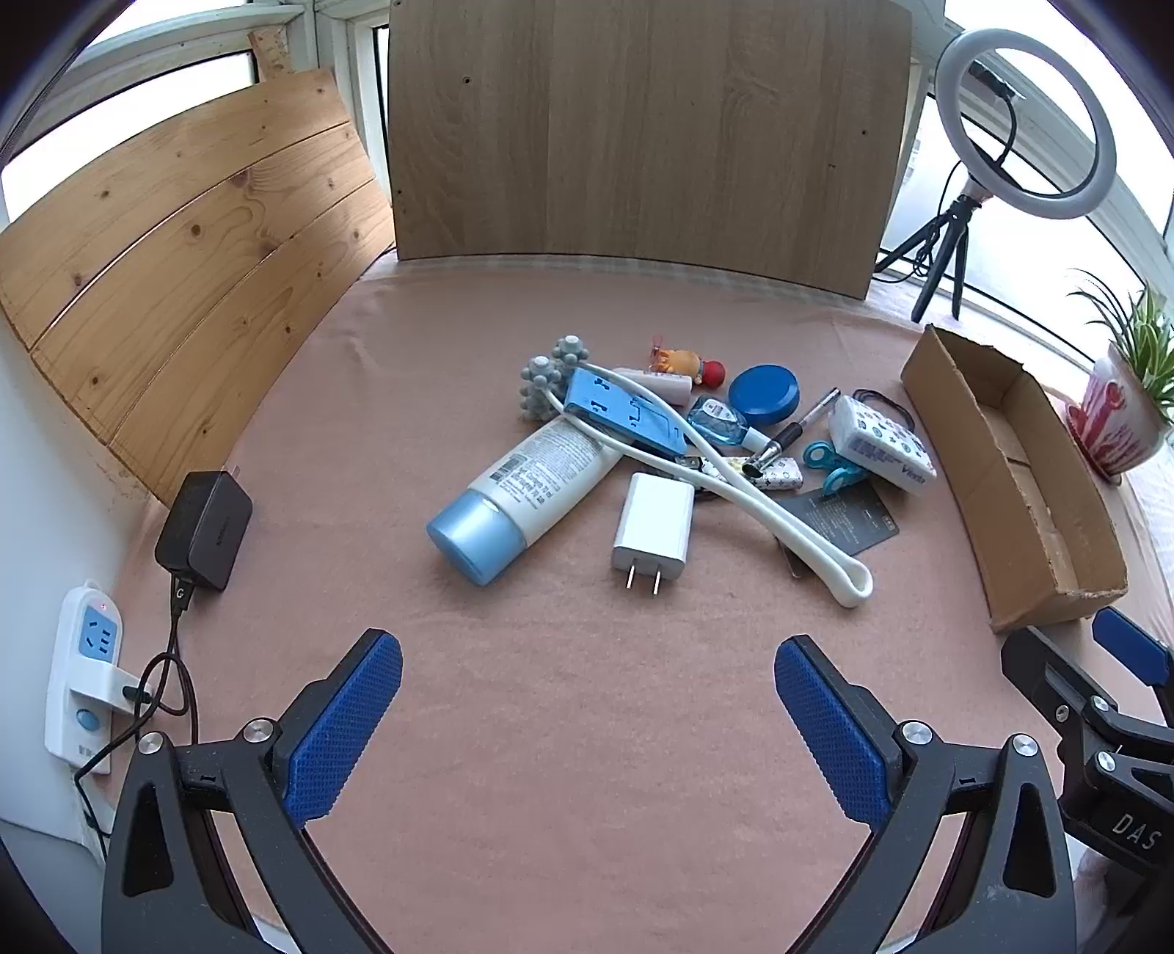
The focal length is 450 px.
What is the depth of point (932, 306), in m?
0.473
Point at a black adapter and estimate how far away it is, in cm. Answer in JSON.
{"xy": [210, 514], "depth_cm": 19.4}
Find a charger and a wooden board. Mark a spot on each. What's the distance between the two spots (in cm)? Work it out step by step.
Charger: pixel (650, 544), depth ≈ 21.2 cm
Wooden board: pixel (727, 133), depth ≈ 32.5 cm
Difference in the image plane ≈ 40.2 cm
Depth difference = 32.5 - 21.2 = 11.3 cm
Total distance = sqrt(difference in the image plane^2 + depth difference^2) = sqrt(40.2^2 + 11.3^2) = 41.8 cm
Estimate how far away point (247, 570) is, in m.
0.214
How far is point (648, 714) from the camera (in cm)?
18.7
